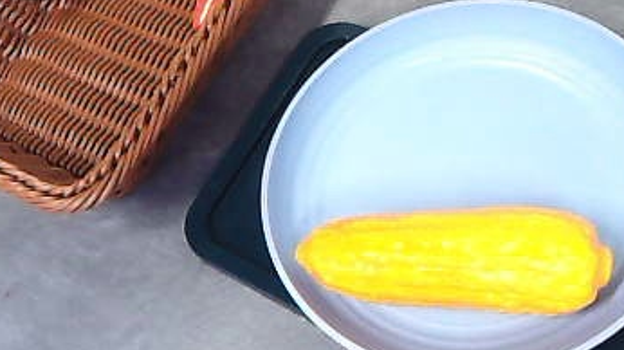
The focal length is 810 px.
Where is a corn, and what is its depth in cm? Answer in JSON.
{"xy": [511, 258], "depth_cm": 34.2}
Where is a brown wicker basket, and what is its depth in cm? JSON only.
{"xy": [55, 96], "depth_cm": 50.4}
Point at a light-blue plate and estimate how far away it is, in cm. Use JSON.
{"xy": [471, 103], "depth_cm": 42.6}
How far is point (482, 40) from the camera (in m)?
0.429
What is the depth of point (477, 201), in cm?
40.2
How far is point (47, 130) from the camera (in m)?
0.492
